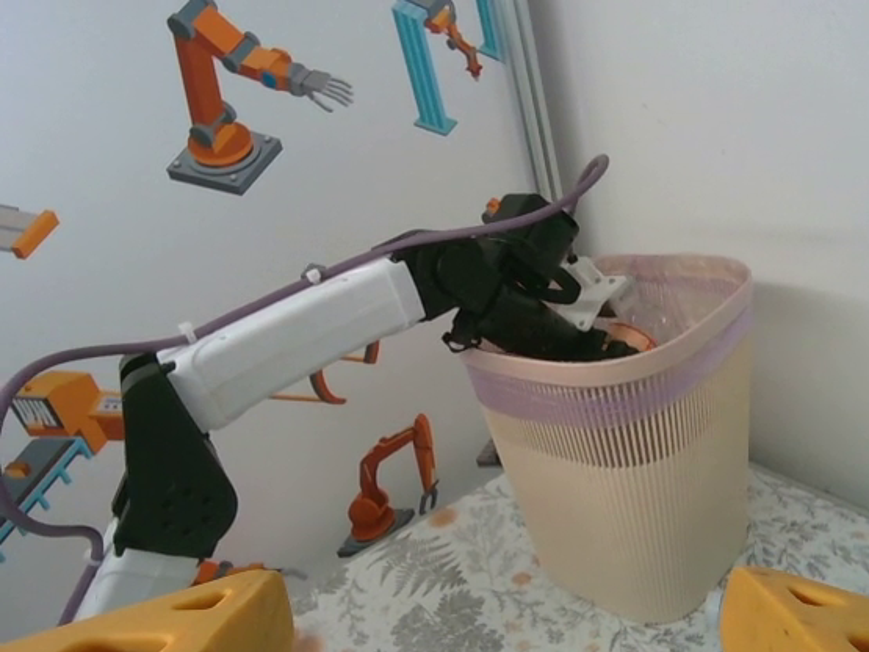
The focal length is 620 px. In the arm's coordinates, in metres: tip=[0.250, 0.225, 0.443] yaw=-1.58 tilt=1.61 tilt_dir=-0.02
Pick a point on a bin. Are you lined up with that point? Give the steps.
Bin: pixel (623, 453)
Going straight down, the gripper lands: below the picture
Offset right in the picture ≈ 0.057 m
Offset up in the picture ≈ 0.364 m
Picture right, in the arm's axes = (cos(yaw), sin(yaw)) = (cos(-1.58), sin(-1.58)) = (-0.009, -1.000)
Picture up, in the arm's axes = (-sin(yaw), cos(yaw)) = (1.000, -0.009)
Move = offset right · picture right + offset up · picture up = 0.057 · (-0.009, -1.000) + 0.364 · (1.000, -0.009) = (0.363, -0.060) m
New position = tip + move = (0.250, 0.225) + (0.363, -0.060) = (0.613, 0.165) m
Length of the move = √(0.363² + (-0.060)²) = 0.368 m
Lined up (within 0.02 m)? 0.368 ≥ 0.02, so no
